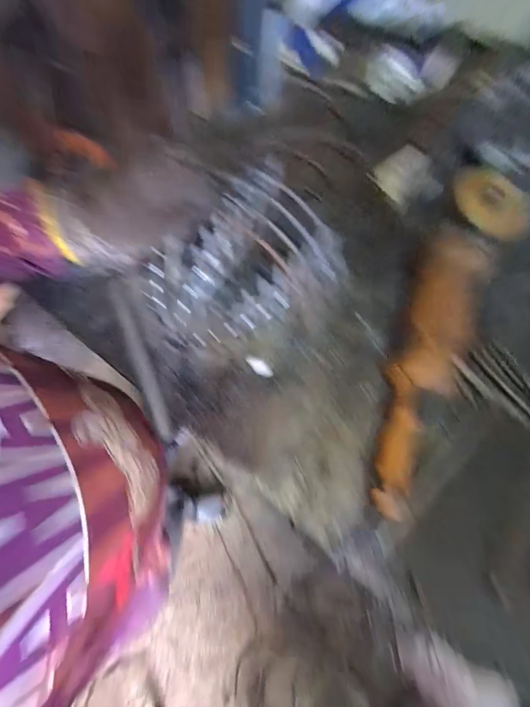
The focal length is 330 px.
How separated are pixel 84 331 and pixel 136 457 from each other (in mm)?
180

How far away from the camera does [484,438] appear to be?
14.97 inches

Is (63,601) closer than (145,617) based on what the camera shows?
Yes

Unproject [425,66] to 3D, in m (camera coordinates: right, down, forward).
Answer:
(0.238, -0.430, 0.508)

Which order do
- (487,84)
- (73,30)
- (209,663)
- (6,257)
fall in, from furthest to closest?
(209,663) > (73,30) > (487,84) > (6,257)

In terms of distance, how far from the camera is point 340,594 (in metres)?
1.078

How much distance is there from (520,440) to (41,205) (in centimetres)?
52.4

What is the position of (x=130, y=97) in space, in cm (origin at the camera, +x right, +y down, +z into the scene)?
(-45.5, -85.9, 107.5)

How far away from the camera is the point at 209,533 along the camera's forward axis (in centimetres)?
112.7

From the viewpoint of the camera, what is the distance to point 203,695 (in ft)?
3.283

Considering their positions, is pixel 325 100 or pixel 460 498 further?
pixel 325 100

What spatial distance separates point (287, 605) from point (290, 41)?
1.390 meters

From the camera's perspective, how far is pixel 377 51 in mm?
482

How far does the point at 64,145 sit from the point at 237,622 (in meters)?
1.586

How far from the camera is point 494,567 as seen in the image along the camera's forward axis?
33.4cm

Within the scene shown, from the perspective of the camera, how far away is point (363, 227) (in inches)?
18.04

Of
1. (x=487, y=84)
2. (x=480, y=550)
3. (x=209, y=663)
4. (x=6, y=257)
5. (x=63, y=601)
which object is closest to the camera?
(x=63, y=601)

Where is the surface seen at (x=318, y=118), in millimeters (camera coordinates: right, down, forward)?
(80, -365, 516)

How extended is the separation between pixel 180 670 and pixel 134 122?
177.3 cm

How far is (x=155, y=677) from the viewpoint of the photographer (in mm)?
998

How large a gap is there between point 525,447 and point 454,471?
76mm

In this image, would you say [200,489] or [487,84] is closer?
[487,84]

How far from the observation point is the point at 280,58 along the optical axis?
0.490 metres
